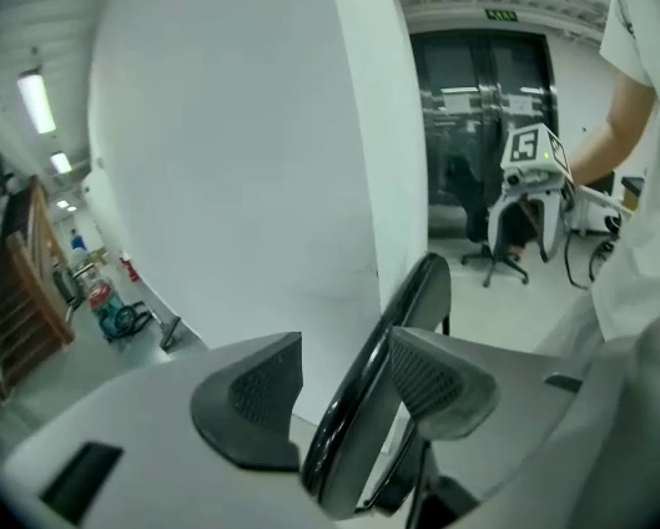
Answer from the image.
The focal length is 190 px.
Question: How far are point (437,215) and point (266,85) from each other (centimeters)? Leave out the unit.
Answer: 296.4

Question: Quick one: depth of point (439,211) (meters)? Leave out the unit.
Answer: 2.463

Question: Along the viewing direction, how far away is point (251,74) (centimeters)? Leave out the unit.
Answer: 11.1

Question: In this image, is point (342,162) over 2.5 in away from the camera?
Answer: Yes.

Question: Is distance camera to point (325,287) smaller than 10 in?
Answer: Yes.

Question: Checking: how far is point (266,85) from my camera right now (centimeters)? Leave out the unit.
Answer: 11.3

